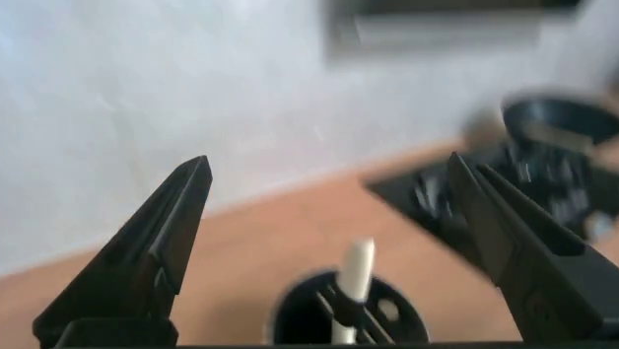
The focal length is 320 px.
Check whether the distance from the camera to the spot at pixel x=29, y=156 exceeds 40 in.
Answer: No.
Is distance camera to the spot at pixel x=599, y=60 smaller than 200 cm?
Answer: Yes.
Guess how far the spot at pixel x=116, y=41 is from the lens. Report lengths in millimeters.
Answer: Around 501 mm.
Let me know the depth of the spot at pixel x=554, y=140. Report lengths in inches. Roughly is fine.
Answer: Around 37 in.
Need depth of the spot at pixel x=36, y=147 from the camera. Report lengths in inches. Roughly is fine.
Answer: Around 20 in.
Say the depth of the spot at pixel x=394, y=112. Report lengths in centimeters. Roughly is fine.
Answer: Around 94 cm.
